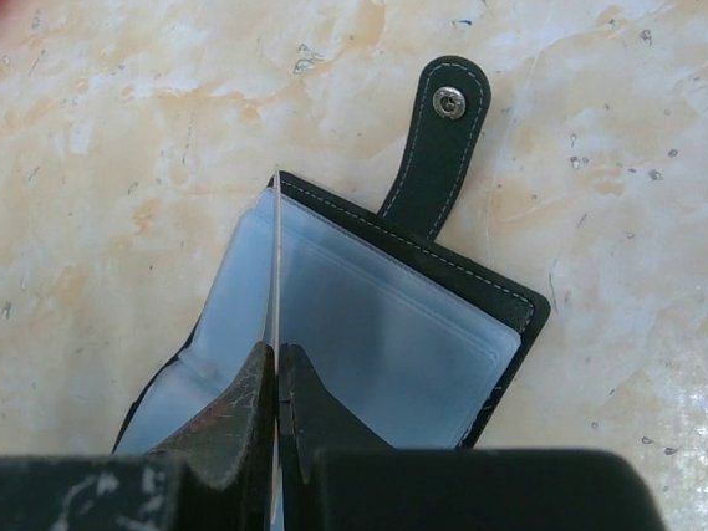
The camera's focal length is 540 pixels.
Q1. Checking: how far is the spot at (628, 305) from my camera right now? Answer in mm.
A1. 159 mm

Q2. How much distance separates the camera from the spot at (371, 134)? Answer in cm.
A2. 19.1 cm

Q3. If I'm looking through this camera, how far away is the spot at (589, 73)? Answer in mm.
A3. 173 mm

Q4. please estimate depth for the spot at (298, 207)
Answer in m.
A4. 0.177 m

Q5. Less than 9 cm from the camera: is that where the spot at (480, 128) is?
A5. No

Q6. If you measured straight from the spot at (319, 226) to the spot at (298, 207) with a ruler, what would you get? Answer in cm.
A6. 1.1 cm

